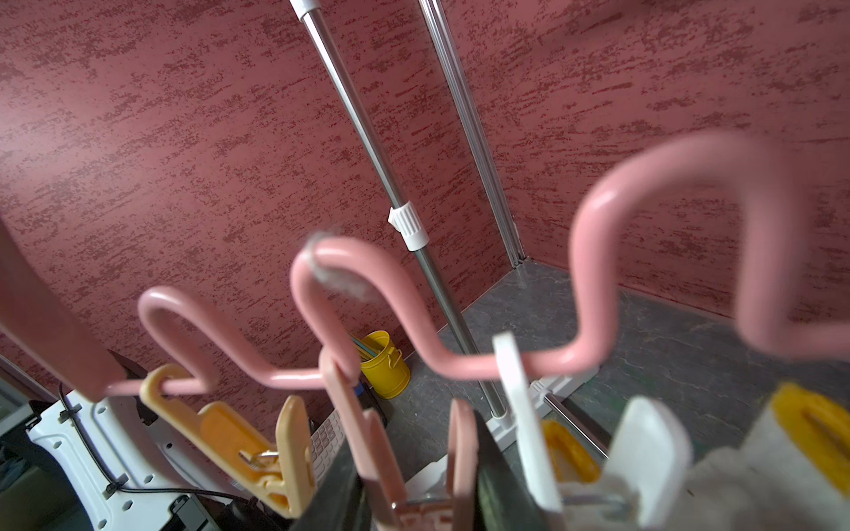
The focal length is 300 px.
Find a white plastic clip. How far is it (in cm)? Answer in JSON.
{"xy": [403, 220], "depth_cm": 33.1}
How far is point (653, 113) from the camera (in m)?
0.441
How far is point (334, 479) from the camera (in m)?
0.068
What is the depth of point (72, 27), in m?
0.467
